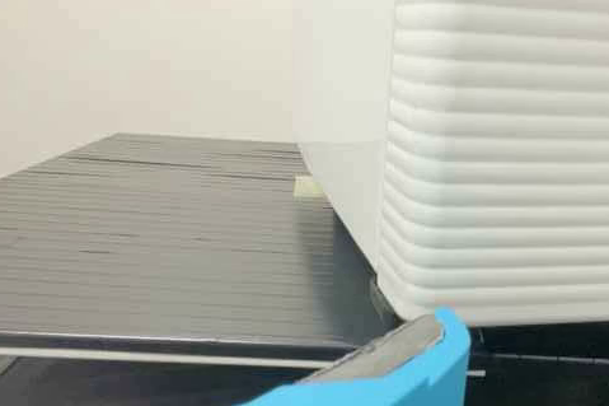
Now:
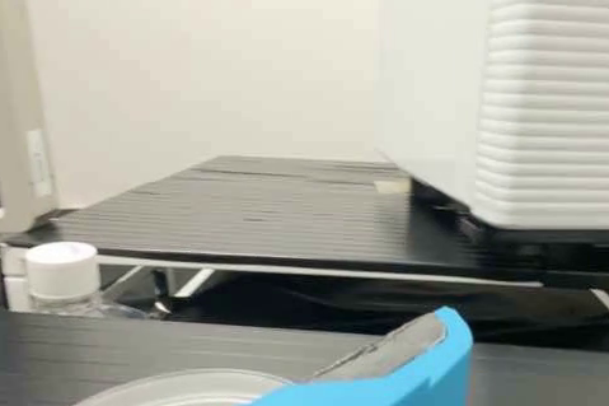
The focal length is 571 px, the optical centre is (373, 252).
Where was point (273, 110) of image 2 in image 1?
[185, 77]
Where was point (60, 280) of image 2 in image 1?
out of view
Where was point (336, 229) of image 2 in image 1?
[208, 271]
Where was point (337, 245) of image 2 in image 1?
[197, 305]
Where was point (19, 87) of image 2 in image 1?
out of view
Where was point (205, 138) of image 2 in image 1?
[103, 110]
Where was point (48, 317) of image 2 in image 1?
out of view
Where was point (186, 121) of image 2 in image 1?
[78, 90]
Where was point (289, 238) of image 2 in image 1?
[129, 293]
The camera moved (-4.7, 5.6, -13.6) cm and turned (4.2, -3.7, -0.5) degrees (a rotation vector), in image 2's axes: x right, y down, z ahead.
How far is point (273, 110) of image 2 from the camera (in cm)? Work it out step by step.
Match in image 1: (185, 77)
Lens distortion: small
With the camera's turn undone = (185, 77) rotated by (-4.2, 3.7, 0.5) degrees = (230, 123)
Parallax in x = 230 - 273 = -43 px
Pixels from centre = 230 - 373 = -143 px
Depth = (focal length × move right - pixels from centre × move ahead) / parallax = (571 × (-4.7) - (-143) × (-13.6)) / (-43) = (-2683.7 - 1944.8) / (-43) = -4628.5 / (-43) = 107.6 cm
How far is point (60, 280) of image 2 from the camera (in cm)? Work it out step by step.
Match in image 1: out of view, so can't triangulate
Depth by eye ≈ 36.0 cm
